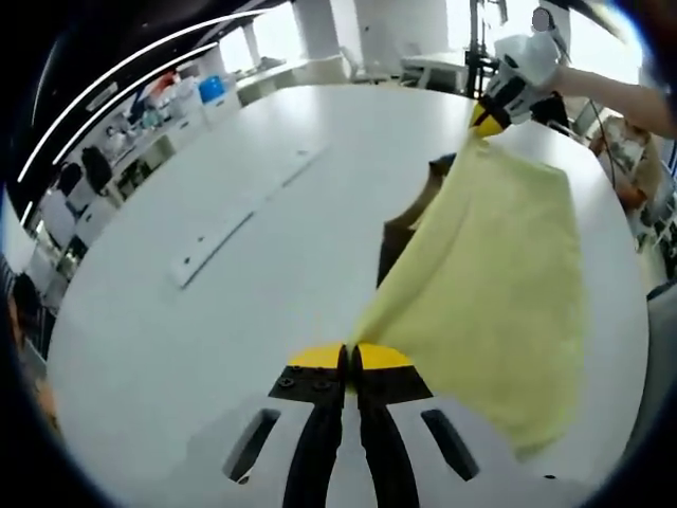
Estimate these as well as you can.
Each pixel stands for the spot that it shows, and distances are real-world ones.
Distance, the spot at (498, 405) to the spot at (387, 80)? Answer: 333.8 centimetres.
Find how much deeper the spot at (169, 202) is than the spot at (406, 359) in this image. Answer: 24.2 centimetres.
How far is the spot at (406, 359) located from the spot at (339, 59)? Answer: 344.4 centimetres.
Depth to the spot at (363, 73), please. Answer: 245.1 centimetres.
